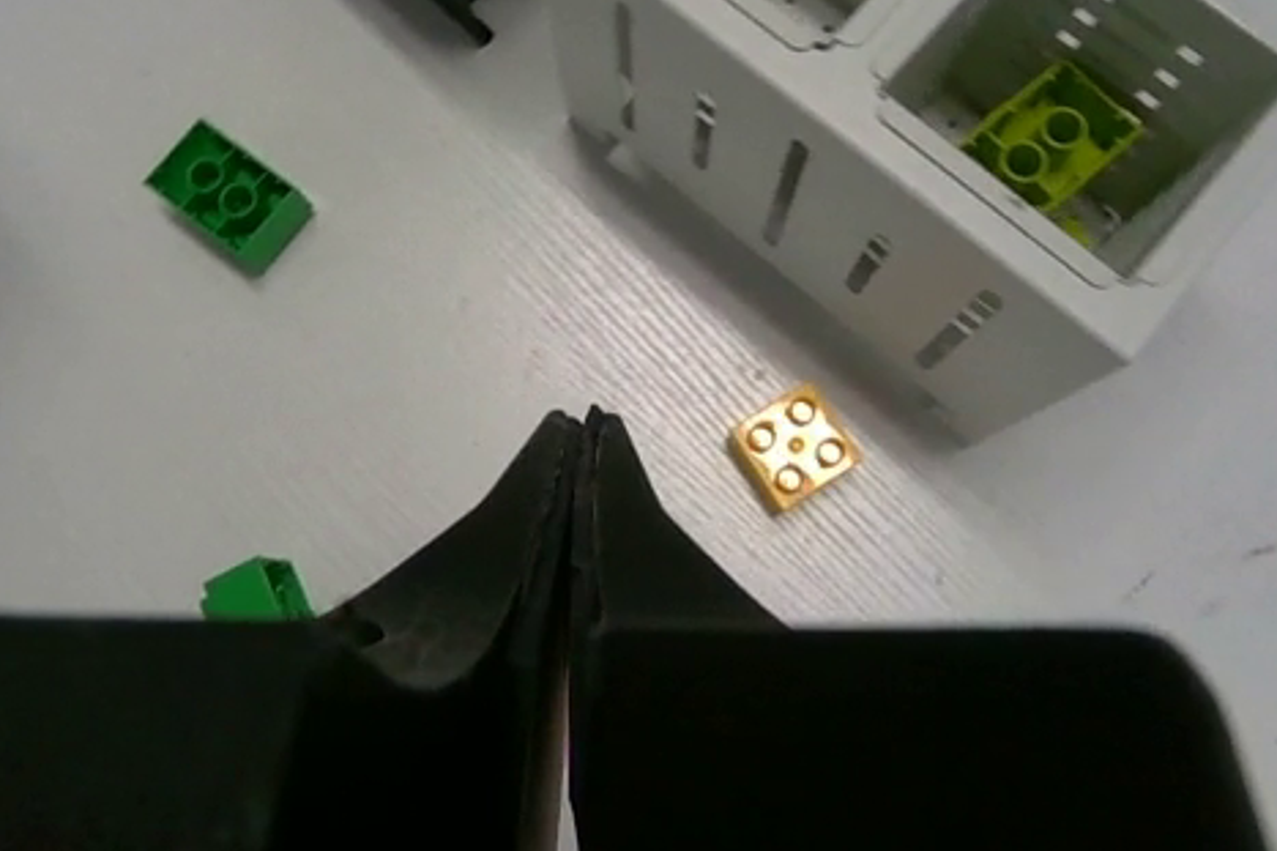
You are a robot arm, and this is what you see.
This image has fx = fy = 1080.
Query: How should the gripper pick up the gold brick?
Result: Grip it gently by two opposite sides and lift it straight up, keeping clear of the container wall.
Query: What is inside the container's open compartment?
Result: A yellow-green toy brick is lying upside down in the compartment.
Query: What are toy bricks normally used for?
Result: They are normally snapped together to build toy structures.
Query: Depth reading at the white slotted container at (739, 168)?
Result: Approx. 320 millimeters
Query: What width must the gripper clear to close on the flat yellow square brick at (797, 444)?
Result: Approx. 33 millimeters
